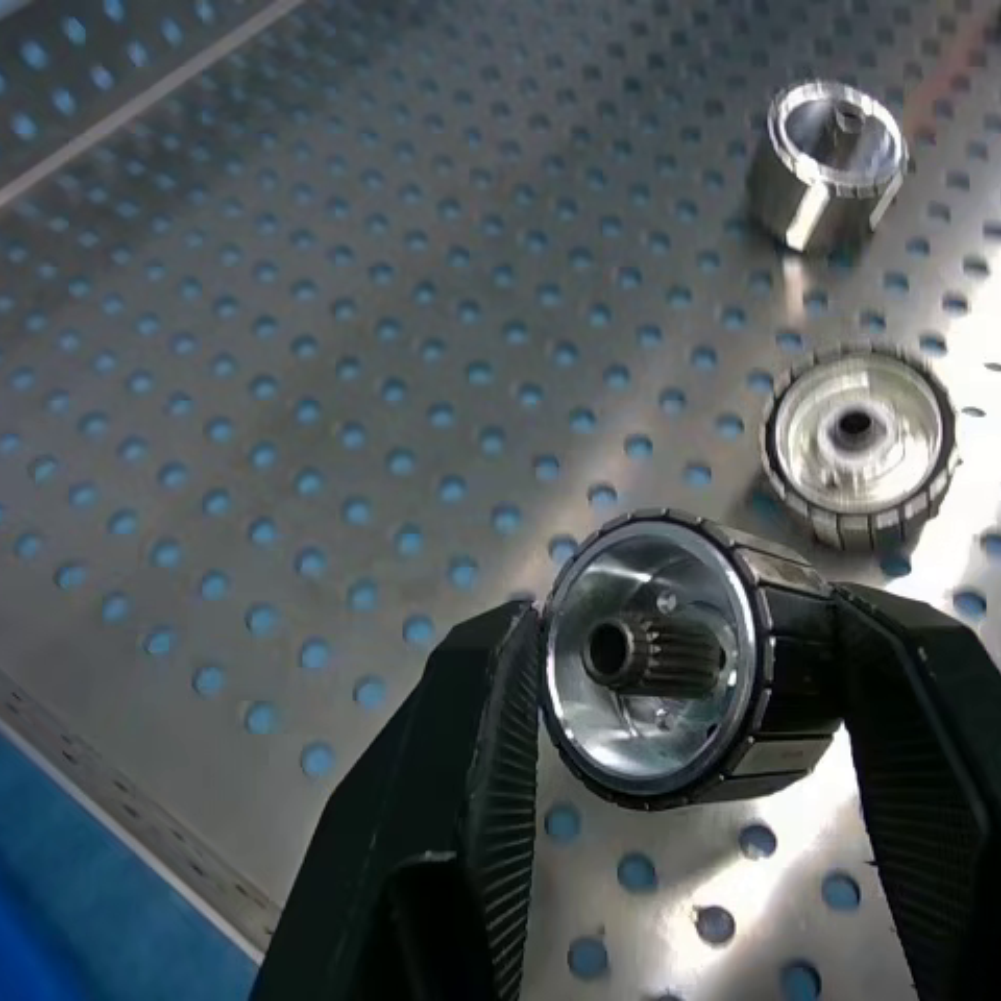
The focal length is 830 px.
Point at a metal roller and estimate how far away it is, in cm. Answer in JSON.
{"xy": [833, 157], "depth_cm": 22.2}
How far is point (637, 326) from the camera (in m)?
0.217
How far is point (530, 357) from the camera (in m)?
0.213
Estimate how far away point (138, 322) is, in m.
0.226
